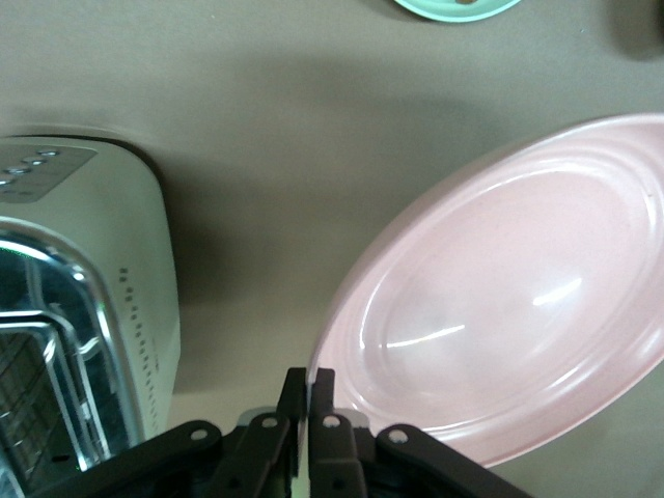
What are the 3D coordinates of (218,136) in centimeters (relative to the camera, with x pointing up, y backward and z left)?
(9.9, -33.9, 9.9)

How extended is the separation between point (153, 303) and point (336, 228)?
18.5 cm

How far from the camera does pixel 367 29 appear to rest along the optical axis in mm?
324

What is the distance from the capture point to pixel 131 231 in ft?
0.82

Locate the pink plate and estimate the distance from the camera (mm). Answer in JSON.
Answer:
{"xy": [508, 301], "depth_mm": 184}

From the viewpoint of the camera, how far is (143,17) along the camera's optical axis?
291 millimetres

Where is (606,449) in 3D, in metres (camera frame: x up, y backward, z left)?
(-0.346, -0.701, -0.477)

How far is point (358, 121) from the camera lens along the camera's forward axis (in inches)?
14.03

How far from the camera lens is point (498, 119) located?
381mm

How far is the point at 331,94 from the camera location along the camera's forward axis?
1.120 ft

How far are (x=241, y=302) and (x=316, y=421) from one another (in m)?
0.31

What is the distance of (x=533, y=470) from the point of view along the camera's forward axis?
688mm

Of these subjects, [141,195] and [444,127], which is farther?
[444,127]

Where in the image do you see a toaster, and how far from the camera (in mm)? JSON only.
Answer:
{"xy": [73, 312], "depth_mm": 197}

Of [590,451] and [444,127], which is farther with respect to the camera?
[590,451]

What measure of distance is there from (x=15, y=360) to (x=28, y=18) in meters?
0.23

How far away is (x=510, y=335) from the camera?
19.7 centimetres

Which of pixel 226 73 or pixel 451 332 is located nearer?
pixel 451 332

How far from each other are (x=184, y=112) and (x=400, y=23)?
0.19m
